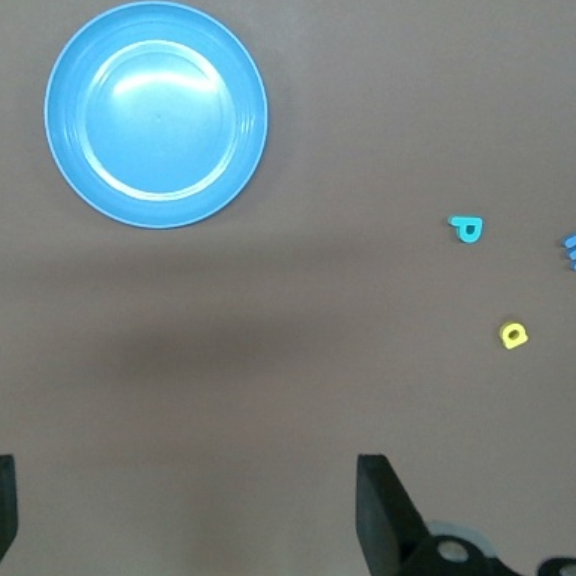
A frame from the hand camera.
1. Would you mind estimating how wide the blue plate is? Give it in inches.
7.7 inches
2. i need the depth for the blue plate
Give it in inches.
20.9 inches
